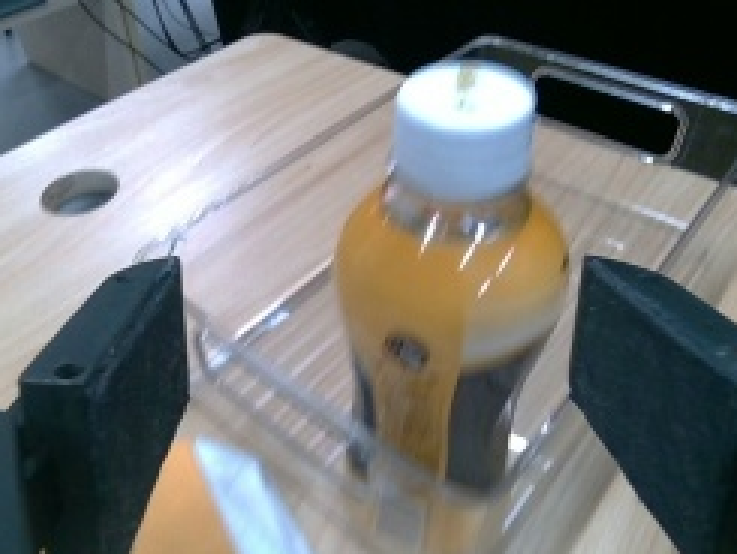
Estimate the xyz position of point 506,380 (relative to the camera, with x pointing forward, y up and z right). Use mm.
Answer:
(167, -26, 34)

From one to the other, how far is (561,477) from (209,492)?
143 mm

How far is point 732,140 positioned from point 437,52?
46.36 inches

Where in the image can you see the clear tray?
[636, 130]

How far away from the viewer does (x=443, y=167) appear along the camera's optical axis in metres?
0.139

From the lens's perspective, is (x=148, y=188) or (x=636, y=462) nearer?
(x=636, y=462)

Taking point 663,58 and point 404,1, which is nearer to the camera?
point 663,58

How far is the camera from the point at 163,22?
5.396 ft

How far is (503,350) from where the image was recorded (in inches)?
6.12

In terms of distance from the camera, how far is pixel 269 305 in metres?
0.331

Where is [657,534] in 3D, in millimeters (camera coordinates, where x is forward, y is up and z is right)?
(249, -94, 105)

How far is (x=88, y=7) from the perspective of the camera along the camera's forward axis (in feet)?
4.625

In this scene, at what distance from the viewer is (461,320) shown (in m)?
0.149

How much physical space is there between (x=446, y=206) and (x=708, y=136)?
0.251 m

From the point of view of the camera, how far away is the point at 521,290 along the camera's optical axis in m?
0.149

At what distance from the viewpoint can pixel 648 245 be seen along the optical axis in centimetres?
36.5

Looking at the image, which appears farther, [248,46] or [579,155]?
[248,46]

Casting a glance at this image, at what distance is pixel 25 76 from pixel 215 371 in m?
1.875
